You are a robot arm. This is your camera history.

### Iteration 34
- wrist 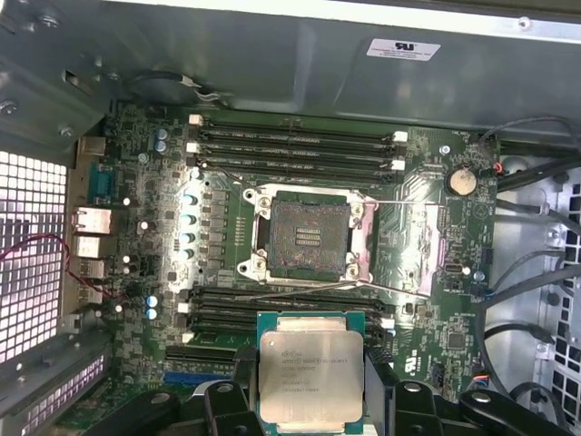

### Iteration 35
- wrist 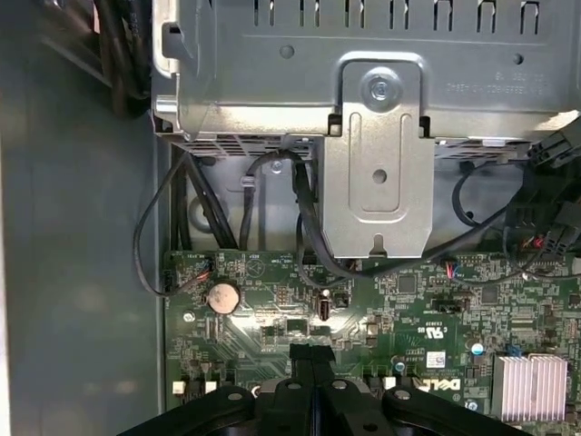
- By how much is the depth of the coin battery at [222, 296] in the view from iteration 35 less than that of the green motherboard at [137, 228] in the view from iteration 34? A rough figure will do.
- 4 centimetres
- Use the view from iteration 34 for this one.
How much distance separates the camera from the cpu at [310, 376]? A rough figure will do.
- 14 centimetres
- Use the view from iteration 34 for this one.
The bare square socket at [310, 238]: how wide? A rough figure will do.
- 9 centimetres
